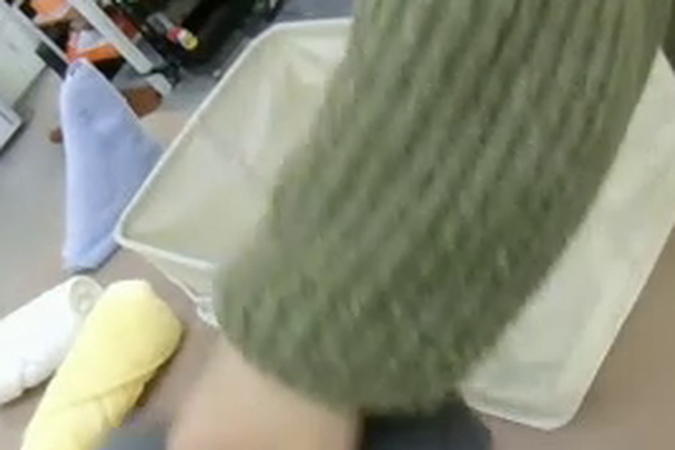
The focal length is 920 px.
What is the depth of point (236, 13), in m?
3.320
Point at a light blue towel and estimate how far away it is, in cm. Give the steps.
Location: (112, 155)
Edge pixels: (110, 84), (113, 253)
Apparent size = sqrt((113 - 110)**2 + (253 - 84)**2) = 169 px
Actual size ~ 20.8 cm
Depth = focal length * actual size / apparent size = 920 * 20.8 / 169 = 113.2 cm
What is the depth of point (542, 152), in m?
0.319
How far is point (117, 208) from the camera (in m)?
1.099
